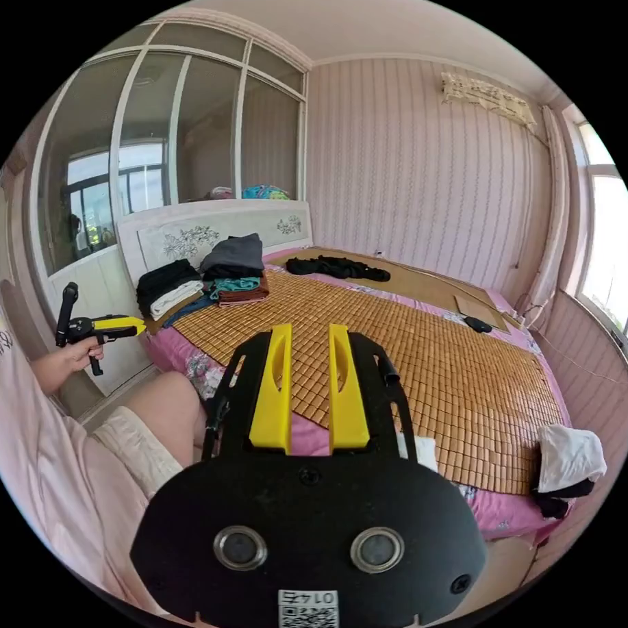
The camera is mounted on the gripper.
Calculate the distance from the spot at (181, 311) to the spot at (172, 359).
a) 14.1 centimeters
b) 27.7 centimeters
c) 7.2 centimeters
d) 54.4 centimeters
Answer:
b)
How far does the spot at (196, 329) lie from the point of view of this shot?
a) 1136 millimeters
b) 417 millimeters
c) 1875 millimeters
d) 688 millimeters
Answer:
d)
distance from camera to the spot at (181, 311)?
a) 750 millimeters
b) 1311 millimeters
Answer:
a)
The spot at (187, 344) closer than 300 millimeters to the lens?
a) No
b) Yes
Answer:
a)
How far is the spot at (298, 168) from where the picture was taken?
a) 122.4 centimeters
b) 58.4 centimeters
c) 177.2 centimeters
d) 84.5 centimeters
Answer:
c)
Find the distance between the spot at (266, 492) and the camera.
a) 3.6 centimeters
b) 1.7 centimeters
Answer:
a)
